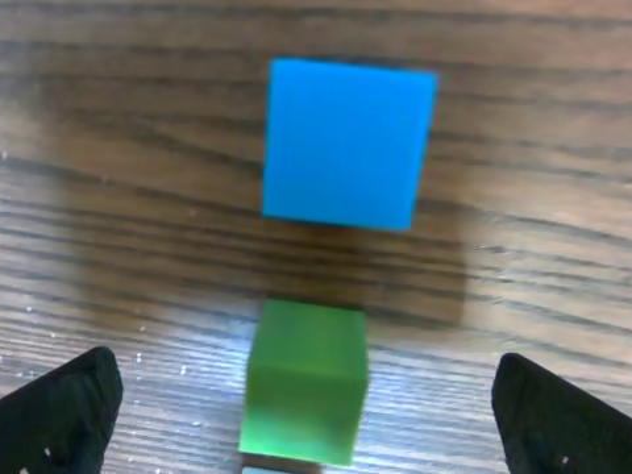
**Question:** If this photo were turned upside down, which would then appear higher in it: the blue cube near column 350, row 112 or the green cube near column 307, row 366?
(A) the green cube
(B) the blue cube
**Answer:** A

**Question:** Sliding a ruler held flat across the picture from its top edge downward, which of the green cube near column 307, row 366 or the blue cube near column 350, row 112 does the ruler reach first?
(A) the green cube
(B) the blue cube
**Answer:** B

